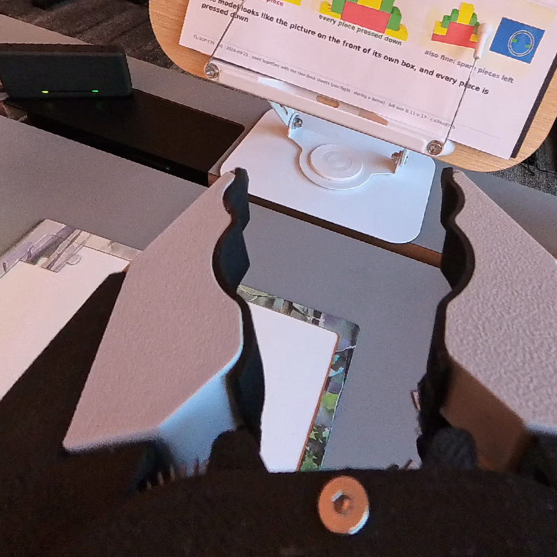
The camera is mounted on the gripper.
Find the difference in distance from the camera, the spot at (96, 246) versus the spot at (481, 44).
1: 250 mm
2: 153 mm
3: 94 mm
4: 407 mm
2
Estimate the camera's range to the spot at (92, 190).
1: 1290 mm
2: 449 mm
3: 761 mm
2
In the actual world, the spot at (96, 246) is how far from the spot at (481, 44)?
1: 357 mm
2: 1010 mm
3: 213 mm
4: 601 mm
1
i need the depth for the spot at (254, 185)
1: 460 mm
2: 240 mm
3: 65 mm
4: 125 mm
1
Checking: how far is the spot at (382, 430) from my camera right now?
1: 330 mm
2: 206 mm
1
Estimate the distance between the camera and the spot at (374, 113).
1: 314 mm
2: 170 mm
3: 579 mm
1
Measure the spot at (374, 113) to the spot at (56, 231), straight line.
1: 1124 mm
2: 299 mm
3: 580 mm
2
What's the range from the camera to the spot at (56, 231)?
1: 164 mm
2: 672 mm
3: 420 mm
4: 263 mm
3
